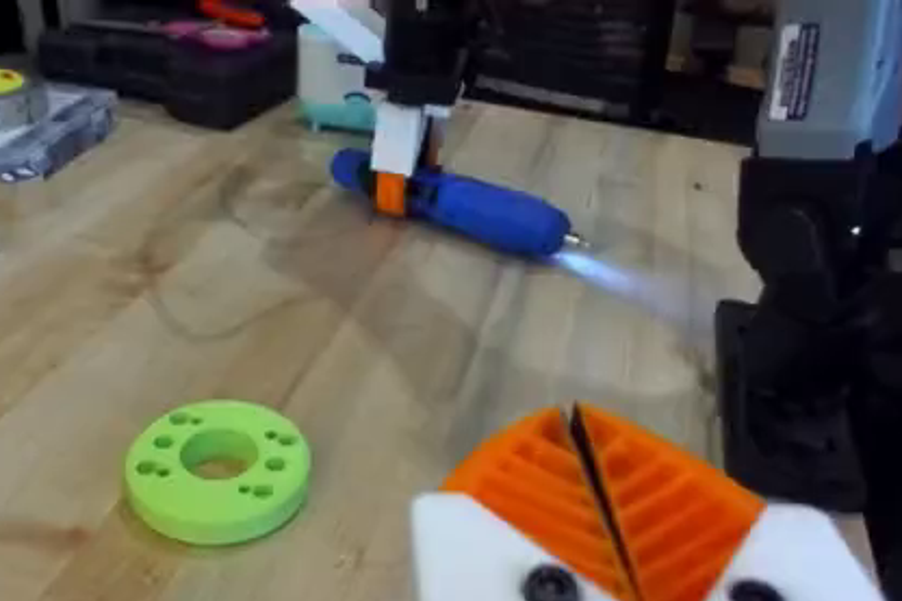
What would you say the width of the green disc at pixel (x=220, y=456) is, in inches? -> 3.4 in
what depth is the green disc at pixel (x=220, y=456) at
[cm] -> 39.8 cm
